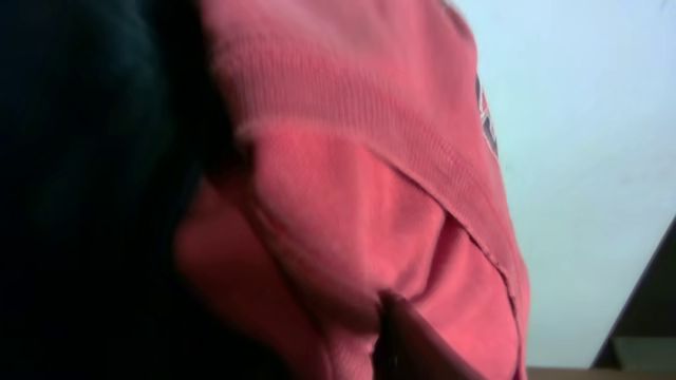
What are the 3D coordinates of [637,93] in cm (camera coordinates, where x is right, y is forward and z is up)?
(23.3, 26.6, 7.6)

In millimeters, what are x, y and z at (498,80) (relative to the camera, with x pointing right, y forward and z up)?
(123, 268, 86)

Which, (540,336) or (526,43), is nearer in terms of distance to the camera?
(526,43)

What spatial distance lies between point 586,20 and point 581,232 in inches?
11.28

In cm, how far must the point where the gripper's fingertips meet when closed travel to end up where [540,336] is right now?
80.2

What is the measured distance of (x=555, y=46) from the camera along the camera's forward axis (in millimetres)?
243

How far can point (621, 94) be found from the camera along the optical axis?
0.27 metres

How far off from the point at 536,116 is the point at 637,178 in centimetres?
15.0

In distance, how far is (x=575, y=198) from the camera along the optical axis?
371 mm

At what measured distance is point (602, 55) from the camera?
24.5cm

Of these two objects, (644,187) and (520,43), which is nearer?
(520,43)

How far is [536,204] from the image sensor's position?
38.4cm

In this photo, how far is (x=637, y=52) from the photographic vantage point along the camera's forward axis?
24.1 centimetres

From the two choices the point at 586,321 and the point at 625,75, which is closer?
the point at 625,75

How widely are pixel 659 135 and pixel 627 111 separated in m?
0.05

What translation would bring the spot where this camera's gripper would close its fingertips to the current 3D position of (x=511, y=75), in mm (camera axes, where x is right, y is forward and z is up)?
(133, 168, 123)

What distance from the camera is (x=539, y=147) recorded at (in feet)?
1.04

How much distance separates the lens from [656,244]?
43.3 centimetres

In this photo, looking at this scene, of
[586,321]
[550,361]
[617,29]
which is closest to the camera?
[617,29]

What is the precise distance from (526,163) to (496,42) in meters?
0.14

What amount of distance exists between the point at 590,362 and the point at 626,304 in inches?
14.03

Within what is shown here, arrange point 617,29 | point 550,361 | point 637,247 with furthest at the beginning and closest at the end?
point 550,361
point 637,247
point 617,29

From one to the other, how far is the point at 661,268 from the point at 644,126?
318 mm

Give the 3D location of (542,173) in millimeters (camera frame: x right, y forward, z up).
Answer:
(204, 345, 17)

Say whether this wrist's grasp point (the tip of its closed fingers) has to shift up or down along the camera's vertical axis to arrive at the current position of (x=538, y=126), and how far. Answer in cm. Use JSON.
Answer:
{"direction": "up", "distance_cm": 9.0}

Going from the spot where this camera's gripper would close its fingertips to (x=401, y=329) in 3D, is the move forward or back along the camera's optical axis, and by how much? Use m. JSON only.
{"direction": "back", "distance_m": 0.021}

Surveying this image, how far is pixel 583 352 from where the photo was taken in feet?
2.53
